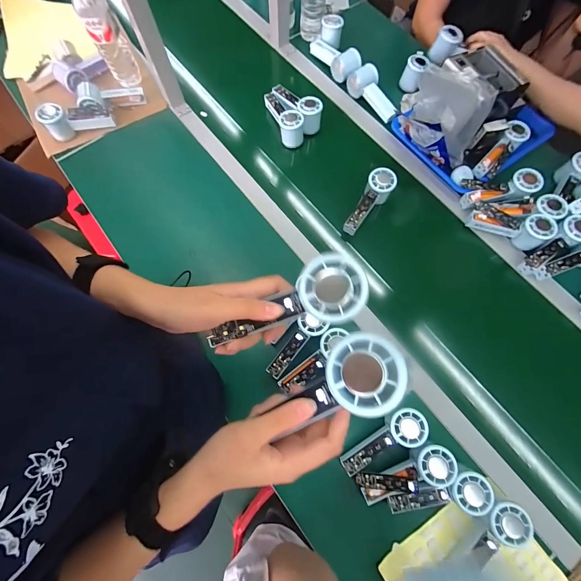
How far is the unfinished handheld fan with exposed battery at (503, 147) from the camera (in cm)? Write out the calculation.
Endpoints: (525, 123), (474, 177)
Actual span ~ 16.4 cm
Apparent span = sqrt((525 - 474)**2 + (177 - 123)**2) = 74 px
Focal length ~ 290 px
Depth = focal length * actual span / apparent span = 290 * 16.4 / 74 = 64.3 cm
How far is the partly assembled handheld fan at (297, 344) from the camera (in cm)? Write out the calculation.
Endpoints: (317, 319), (267, 372)
Actual span ~ 13.1 cm
Apparent span = sqrt((317 - 267)**2 + (372 - 319)**2) = 73 px
Depth = focal length * actual span / apparent span = 290 * 13.1 / 73 = 52.0 cm
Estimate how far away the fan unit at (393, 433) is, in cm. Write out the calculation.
Endpoints: (339, 460), (426, 421)
Actual span ~ 15.8 cm
Apparent span = sqrt((426 - 339)**2 + (460 - 421)**2) = 95 px
Depth = focal length * actual span / apparent span = 290 * 15.8 / 95 = 48.2 cm
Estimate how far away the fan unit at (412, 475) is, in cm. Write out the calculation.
Endpoints: (363, 497), (455, 460)
Actual span ~ 15.9 cm
Apparent span = sqrt((455 - 363)**2 + (497 - 460)**2) = 99 px
Depth = focal length * actual span / apparent span = 290 * 15.9 / 99 = 46.6 cm
